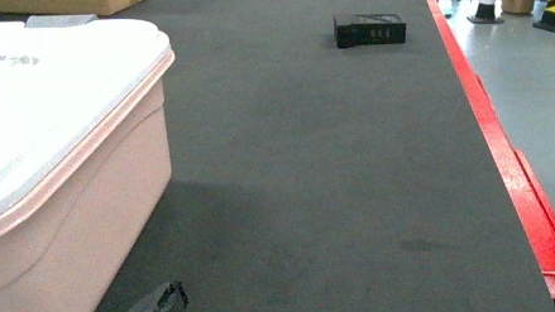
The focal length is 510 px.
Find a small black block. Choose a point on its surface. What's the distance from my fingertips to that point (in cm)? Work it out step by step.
Where the fingertips would meet: at (385, 298), depth ≈ 10.1 cm
Small black block: at (369, 29), depth ≈ 96.7 cm
Forward = object depth - fingertip depth = 96.7 - 10.1 = 86.6 cm
Right of the fingertips ≈ 4.7 cm
Down from the fingertips ≈ -31.9 cm
Total distance = √(forward² + right² + down²) = √(86.6² + 4.7² + (-31.9)²) = 92.4 cm
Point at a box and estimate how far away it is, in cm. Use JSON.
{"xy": [66, 221], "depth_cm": 31.0}
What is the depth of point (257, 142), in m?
0.627
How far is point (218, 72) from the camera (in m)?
0.849
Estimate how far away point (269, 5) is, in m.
1.283
